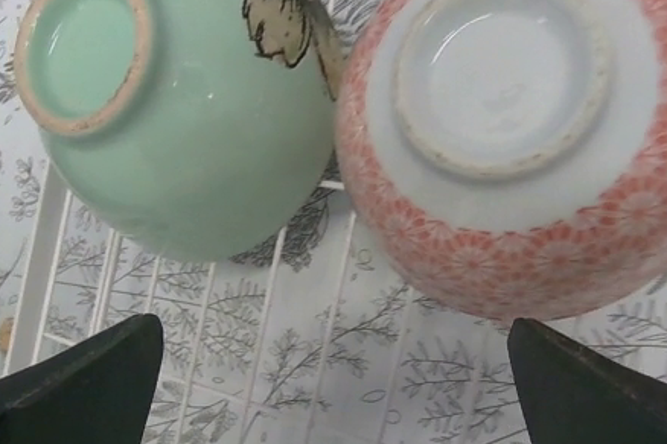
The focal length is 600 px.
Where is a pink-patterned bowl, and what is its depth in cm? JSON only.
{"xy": [536, 131], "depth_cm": 12.9}
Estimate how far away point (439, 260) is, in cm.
15.6
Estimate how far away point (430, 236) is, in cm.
15.3
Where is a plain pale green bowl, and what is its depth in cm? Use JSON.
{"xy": [177, 67], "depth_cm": 17.1}
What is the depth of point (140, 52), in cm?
16.6
